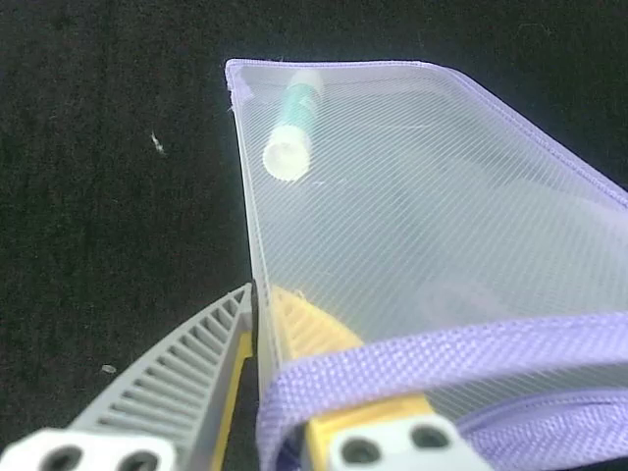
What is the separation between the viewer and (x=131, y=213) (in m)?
0.245

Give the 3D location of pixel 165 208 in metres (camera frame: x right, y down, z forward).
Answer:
(-0.076, -0.012, 0.246)

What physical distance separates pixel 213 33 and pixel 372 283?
16.5 cm

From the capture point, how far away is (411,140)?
25.4 cm

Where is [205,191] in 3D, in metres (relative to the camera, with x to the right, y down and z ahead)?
(-0.054, -0.021, 0.248)

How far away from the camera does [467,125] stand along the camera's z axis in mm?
262

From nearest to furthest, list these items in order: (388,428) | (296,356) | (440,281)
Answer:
(388,428)
(296,356)
(440,281)

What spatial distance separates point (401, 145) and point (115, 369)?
0.651ft

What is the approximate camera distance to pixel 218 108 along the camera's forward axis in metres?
0.251

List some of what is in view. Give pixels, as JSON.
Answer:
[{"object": "mesh pouch", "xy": [412, 225]}]

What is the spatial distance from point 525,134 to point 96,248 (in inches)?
9.80

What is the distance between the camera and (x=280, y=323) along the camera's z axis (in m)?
0.116

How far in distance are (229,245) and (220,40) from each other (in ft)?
0.381

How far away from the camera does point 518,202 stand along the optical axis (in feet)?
0.794

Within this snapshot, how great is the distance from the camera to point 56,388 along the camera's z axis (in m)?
0.237

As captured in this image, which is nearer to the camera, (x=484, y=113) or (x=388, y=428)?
(x=388, y=428)

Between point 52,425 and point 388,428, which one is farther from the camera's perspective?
point 52,425

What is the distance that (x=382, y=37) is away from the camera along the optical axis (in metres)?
0.260
